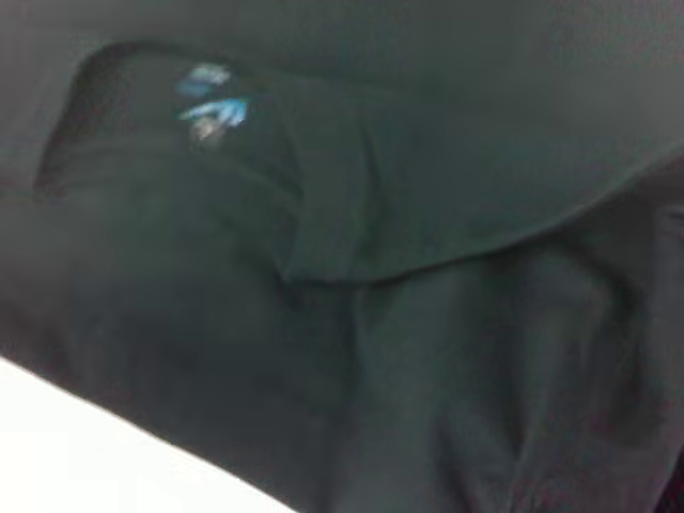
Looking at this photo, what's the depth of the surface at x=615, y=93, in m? ~0.267 meters.
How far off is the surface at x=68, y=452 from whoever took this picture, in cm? ~27.8 centimeters.
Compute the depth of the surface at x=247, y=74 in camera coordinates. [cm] ~33.1 centimeters.
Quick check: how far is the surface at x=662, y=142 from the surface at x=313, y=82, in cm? ~15.8 centimeters.
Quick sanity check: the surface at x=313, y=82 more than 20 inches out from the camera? Nope.
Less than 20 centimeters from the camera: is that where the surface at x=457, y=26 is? Nope.
